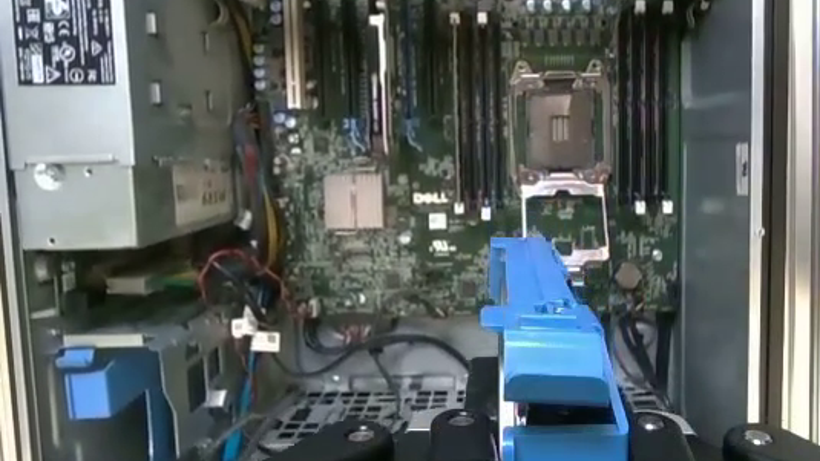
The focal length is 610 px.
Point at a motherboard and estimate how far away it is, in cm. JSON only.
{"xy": [465, 89], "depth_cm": 46.1}
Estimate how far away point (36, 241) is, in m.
0.322
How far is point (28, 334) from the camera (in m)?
0.332
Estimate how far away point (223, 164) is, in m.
0.428
